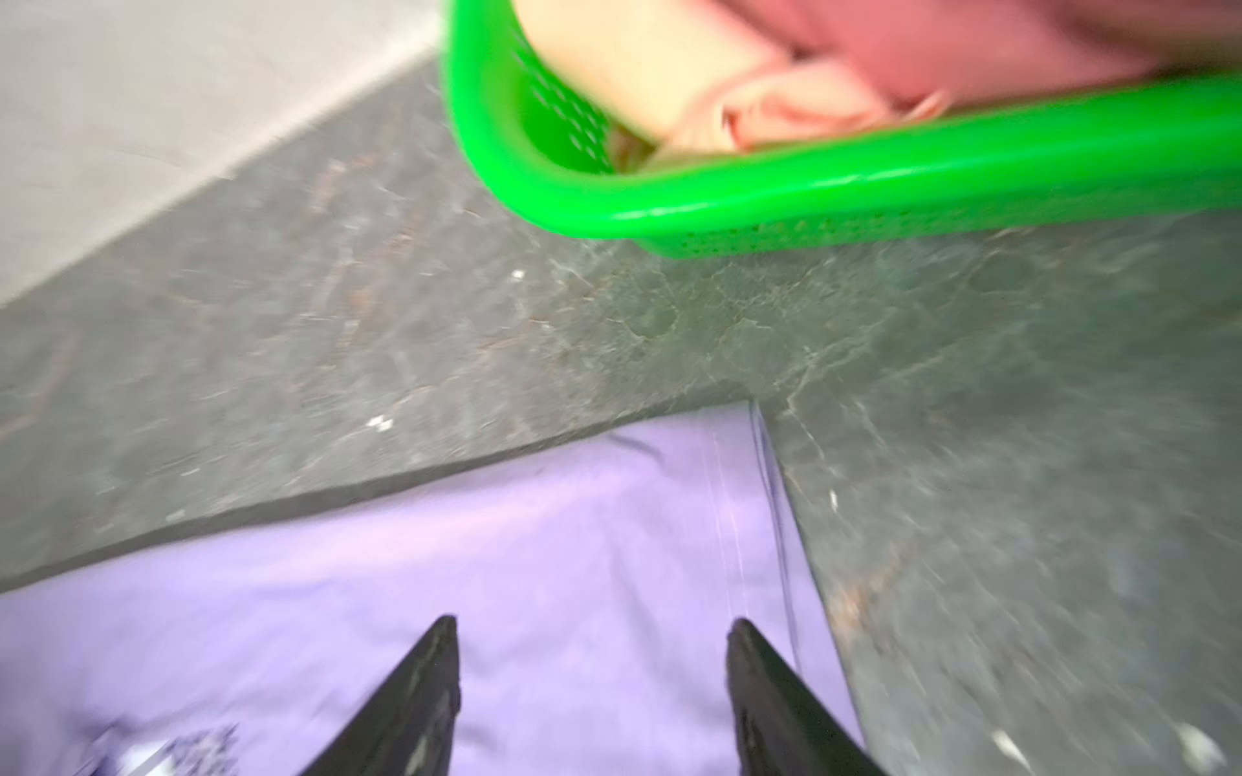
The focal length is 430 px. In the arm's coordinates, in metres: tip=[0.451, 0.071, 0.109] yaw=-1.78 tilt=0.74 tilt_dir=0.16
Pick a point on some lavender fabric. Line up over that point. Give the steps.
Lavender fabric: pixel (597, 553)
Going straight down, the gripper lands at: (661, 564)
Error right in the picture ≈ -0.028 m
Error up in the picture ≈ 0.003 m
Picture right, in the arm's axes = (cos(yaw), sin(yaw)) = (cos(-1.78), sin(-1.78)) = (-0.208, -0.978)
Picture up, in the arm's axes = (-sin(yaw), cos(yaw)) = (0.978, -0.208)
Move = error right × picture right + error up × picture up = -0.028 × (-0.208, -0.978) + 0.003 × (0.978, -0.208) = (0.009, 0.027) m
Target = tip + move = (0.451, 0.071) + (0.009, 0.027) = (0.460, 0.098) m
Length of the move = √(0.009² + 0.027²) = 0.028 m
Lined up before moving (within 0.02 m)? 0.028 ≥ 0.02, so no
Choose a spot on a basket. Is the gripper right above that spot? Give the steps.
Basket: pixel (1058, 173)
Going straight down, the gripper lands at: (661, 564)
Error right in the picture ≈ 0.095 m
Error up in the picture ≈ 0.085 m
Picture right, in the arm's axes = (cos(yaw), sin(yaw)) = (cos(-1.78), sin(-1.78)) = (-0.208, -0.978)
Picture up, in the arm's axes = (-sin(yaw), cos(yaw)) = (0.978, -0.208)
Move = error right × picture right + error up × picture up = 0.095 × (-0.208, -0.978) + 0.085 × (0.978, -0.208) = (0.063, -0.111) m
Target = tip + move = (0.451, 0.071) + (0.063, -0.111) = (0.514, -0.040) m
Length of the move = √(0.063² + (-0.111)²) = 0.128 m
Lined up (within 0.02 m)? 0.128 ≥ 0.02, so no
